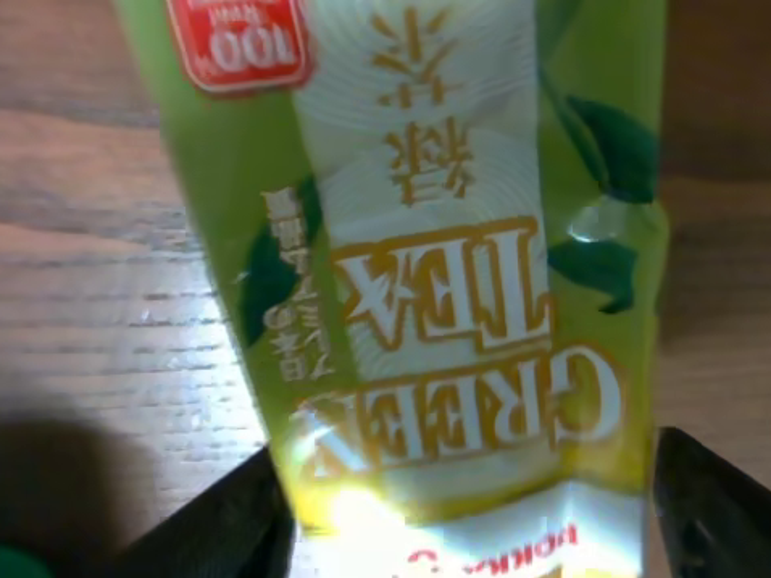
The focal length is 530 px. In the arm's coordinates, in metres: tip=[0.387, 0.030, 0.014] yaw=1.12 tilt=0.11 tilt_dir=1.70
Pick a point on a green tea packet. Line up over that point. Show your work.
Green tea packet: at (436, 242)
Spot straight below the gripper: (463, 480)
Gap right in the picture ≈ -0.004 m
Gap up in the picture ≈ 0.048 m
Picture right, in the arm's axes = (cos(yaw), sin(yaw)) = (cos(1.12), sin(1.12)) = (0.436, 0.900)
Picture up, in the arm's axes = (-sin(yaw), cos(yaw)) = (-0.900, 0.436)
Move = gap right × picture right + gap up × picture up = -0.004 × (0.436, 0.900) + 0.048 × (-0.900, 0.436) = (-0.045, 0.017) m
Target = tip + move = (0.387, 0.030) + (-0.045, 0.017) = (0.342, 0.047) m
Length of the move = √((-0.045)² + 0.017²) = 0.048 m
Lined up before the move (within 0.02 m)? 0.048 ≥ 0.02, so no
